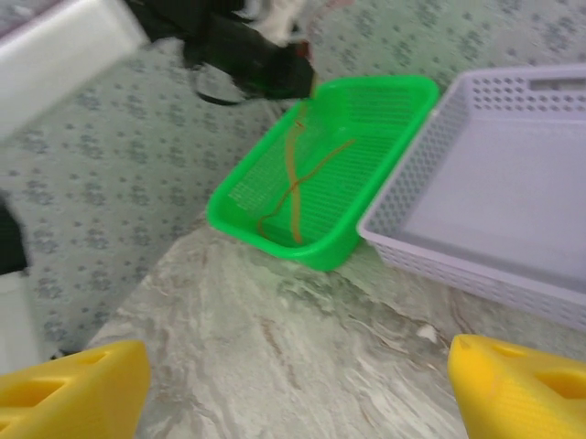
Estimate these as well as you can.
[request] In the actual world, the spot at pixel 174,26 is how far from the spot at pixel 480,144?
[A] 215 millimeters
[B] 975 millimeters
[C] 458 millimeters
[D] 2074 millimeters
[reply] [C] 458 millimeters
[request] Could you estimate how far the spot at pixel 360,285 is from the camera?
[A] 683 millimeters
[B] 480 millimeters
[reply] [B] 480 millimeters
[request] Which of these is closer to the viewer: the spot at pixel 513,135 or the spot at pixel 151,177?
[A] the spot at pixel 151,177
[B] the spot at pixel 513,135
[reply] [B] the spot at pixel 513,135
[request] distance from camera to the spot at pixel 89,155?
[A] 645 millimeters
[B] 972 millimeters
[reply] [A] 645 millimeters
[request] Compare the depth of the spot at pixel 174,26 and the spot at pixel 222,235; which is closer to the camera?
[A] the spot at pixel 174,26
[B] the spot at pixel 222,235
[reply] [A] the spot at pixel 174,26
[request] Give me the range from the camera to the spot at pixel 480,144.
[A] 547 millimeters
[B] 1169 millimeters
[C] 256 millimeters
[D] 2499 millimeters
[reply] [A] 547 millimeters
